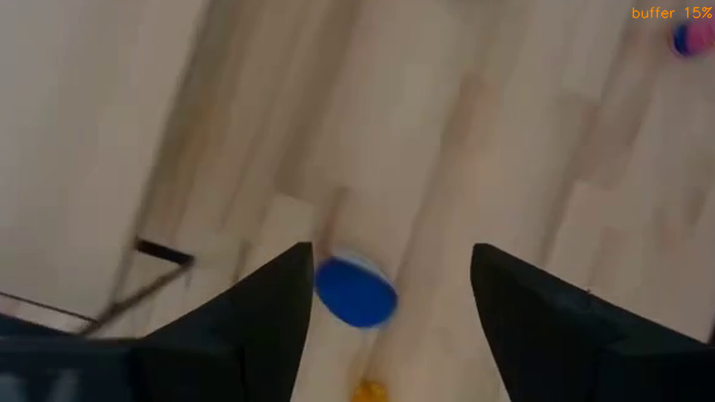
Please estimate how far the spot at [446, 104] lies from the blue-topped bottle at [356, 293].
19.8 centimetres

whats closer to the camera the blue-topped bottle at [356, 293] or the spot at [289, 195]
the blue-topped bottle at [356, 293]

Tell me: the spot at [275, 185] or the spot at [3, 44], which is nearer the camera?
the spot at [3, 44]

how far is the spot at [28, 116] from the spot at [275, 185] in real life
19.0 centimetres

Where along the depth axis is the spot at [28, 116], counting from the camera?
21.9 centimetres

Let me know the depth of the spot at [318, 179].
37.8 centimetres

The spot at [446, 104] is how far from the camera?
38.1 centimetres

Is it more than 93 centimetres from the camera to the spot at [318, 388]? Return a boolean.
false

